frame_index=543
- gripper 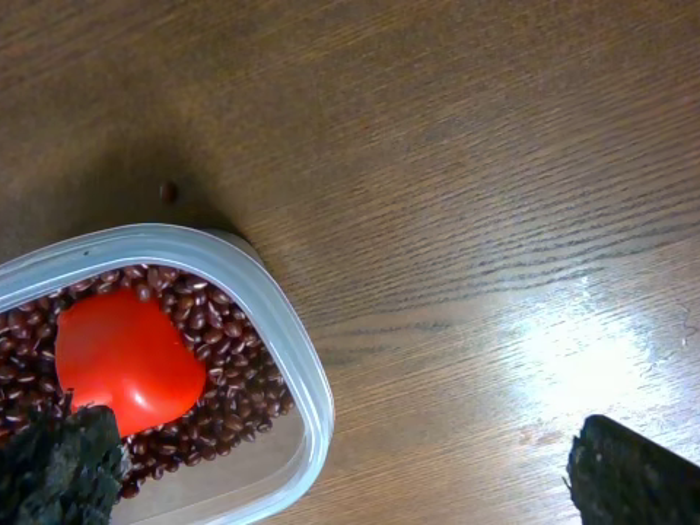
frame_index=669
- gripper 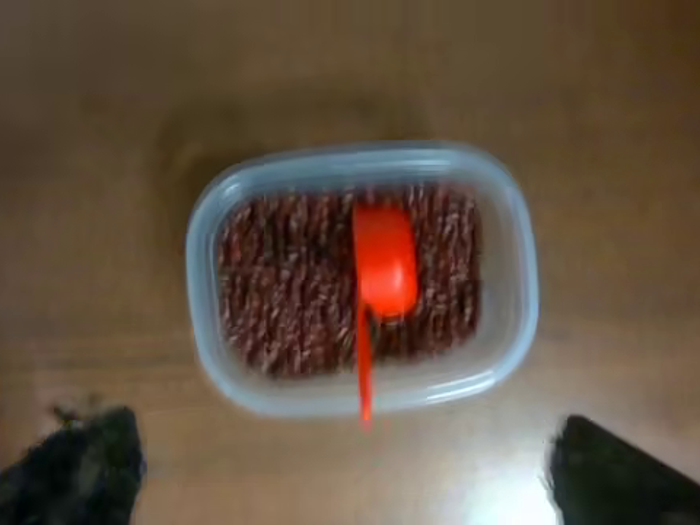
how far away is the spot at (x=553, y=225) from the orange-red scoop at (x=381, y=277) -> 138 millimeters
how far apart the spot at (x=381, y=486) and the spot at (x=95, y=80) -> 300 millimeters
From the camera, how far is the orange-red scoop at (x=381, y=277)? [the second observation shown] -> 227 millimeters
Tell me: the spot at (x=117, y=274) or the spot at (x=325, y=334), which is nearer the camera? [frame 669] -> The spot at (x=325, y=334)
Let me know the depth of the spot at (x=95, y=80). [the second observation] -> 284 millimeters
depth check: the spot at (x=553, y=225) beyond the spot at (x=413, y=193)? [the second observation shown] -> Yes
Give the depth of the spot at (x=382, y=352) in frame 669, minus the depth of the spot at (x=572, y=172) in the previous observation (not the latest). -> 38 millimeters
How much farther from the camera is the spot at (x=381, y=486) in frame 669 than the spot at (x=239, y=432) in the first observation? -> 85 millimeters
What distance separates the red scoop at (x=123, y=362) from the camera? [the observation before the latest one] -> 169 millimeters
